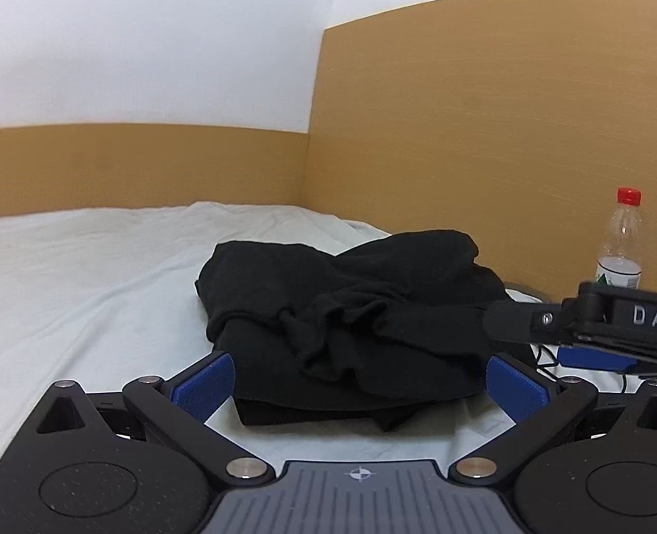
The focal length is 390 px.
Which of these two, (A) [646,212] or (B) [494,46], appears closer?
(A) [646,212]

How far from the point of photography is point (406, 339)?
0.285 metres

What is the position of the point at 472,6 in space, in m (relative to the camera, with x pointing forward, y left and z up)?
(0.604, -0.270, 0.509)

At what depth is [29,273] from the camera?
0.481 meters

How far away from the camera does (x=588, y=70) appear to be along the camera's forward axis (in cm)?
44.8

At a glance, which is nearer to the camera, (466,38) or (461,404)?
(461,404)

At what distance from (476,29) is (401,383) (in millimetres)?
673

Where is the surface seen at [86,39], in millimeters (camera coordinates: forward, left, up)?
(685, 591, 525)

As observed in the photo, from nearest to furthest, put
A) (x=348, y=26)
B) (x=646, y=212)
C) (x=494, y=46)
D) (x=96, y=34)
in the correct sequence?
(x=646, y=212), (x=494, y=46), (x=96, y=34), (x=348, y=26)

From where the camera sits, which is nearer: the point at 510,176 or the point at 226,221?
the point at 510,176

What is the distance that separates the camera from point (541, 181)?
54.9 centimetres

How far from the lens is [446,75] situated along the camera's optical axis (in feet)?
2.237

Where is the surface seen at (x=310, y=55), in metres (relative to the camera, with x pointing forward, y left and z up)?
(1.013, 0.063, 0.607)

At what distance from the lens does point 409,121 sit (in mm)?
772

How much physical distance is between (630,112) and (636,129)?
1.08 inches

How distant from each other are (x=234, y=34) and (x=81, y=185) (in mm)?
540

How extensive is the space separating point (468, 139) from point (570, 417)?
679 millimetres

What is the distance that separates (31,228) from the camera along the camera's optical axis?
0.666 m

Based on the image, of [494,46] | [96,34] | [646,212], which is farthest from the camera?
[96,34]

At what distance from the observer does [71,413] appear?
8.0cm

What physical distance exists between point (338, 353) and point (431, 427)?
10.5cm

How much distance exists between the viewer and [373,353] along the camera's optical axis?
0.279m

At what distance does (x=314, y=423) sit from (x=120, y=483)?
253 mm
